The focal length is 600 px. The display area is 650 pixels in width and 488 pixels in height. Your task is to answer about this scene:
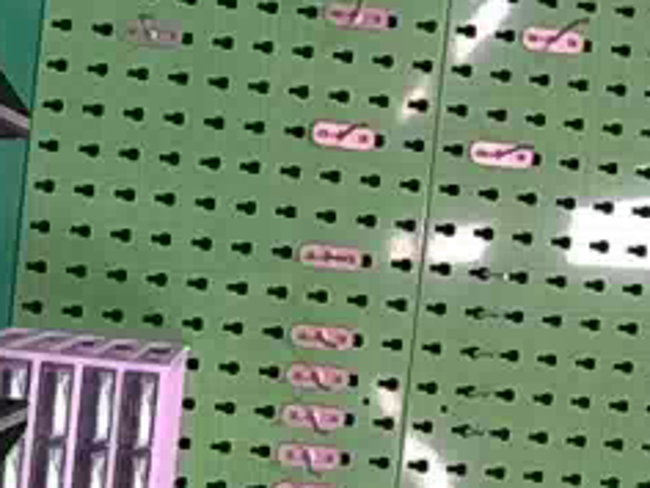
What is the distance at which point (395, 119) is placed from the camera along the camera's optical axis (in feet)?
2.487

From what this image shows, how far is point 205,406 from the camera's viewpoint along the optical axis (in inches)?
28.52

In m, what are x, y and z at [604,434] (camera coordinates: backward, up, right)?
(-0.777, -0.244, 0.356)

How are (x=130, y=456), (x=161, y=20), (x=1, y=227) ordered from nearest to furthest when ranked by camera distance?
(x=130, y=456), (x=1, y=227), (x=161, y=20)

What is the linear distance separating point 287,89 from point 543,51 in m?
0.326

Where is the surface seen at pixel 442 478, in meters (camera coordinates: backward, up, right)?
(-0.754, -0.297, 0.147)

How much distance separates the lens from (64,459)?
0.554 metres

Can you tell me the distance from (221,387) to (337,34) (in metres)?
0.462

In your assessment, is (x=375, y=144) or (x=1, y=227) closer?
(x=1, y=227)

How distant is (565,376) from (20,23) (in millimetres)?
786

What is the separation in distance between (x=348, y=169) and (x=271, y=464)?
38.1cm

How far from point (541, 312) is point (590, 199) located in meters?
0.156

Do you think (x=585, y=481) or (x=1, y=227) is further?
(x=585, y=481)

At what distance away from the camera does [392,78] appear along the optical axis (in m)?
0.759

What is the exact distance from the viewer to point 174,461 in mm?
715

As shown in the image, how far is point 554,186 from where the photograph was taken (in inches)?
30.58

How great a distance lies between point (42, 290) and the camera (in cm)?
70.7

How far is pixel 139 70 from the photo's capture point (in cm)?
73.1

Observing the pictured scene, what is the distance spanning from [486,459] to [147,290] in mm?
477

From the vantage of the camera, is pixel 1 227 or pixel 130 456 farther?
pixel 1 227

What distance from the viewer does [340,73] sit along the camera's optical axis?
2.467 feet

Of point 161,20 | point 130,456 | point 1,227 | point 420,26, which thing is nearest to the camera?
point 130,456

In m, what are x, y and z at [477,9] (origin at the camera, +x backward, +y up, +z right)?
(-0.772, 0.293, 0.190)
